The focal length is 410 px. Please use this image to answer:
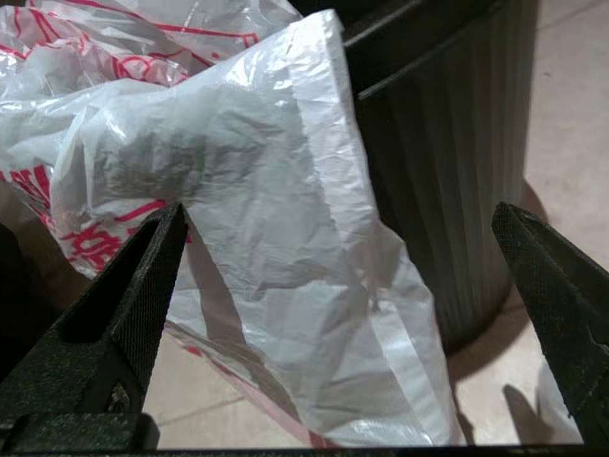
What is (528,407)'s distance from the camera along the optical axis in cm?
28.4

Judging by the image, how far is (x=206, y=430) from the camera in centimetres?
36.6

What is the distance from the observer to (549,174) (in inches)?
13.89

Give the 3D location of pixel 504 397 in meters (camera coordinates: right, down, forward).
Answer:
(0.142, 0.121, 0.291)

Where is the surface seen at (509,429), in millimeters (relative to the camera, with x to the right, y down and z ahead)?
(140, 138, 280)

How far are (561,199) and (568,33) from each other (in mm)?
223

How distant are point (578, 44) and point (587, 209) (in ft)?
0.689

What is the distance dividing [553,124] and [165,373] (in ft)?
1.476

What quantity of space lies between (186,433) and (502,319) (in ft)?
0.956

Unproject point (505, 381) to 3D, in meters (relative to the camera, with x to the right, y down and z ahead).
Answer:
(0.146, 0.111, 0.297)

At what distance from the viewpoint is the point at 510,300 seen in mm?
331

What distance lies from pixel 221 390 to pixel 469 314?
0.233 m

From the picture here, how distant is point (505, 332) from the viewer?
12.48 inches

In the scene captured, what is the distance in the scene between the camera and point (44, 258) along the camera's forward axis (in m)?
0.628

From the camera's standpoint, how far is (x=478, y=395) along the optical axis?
0.299 m

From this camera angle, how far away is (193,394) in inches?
15.49

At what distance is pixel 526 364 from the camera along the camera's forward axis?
0.300m
